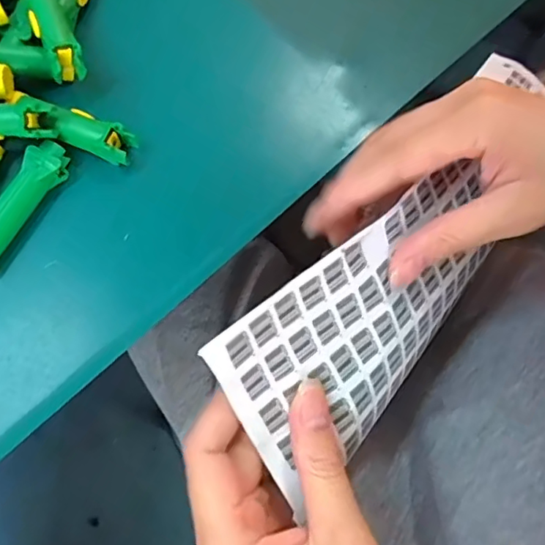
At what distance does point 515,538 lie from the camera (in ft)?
0.910

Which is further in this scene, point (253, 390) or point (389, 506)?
point (389, 506)

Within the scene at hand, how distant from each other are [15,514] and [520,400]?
2.907 feet

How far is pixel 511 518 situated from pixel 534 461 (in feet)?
0.110

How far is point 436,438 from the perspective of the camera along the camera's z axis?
33.6cm

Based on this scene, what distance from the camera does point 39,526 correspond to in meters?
0.922

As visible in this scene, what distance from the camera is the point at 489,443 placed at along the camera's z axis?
32.2 centimetres

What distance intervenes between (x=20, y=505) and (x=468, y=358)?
2.798ft

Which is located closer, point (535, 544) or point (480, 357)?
point (535, 544)

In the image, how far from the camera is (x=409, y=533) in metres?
0.339

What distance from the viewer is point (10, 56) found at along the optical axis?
303mm

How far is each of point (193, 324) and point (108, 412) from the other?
2.142ft

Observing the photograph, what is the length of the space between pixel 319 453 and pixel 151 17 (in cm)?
29.5

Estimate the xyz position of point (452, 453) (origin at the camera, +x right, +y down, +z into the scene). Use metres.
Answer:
(0.100, 0.100, 0.326)

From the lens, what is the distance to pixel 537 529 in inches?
10.80

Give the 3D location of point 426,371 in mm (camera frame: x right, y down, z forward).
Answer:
(102, 64, 380)

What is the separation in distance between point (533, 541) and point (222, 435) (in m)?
0.156

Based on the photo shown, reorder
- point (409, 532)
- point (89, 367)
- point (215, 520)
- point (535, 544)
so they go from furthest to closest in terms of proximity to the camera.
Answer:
point (409, 532), point (89, 367), point (535, 544), point (215, 520)

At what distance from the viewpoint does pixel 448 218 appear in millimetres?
248

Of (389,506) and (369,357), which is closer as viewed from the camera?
(369,357)

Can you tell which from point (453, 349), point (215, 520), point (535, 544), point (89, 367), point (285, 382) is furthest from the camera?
point (453, 349)

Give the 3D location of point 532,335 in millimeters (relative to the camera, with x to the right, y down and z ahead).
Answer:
(164, 38, 363)

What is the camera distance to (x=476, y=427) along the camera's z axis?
0.332 m
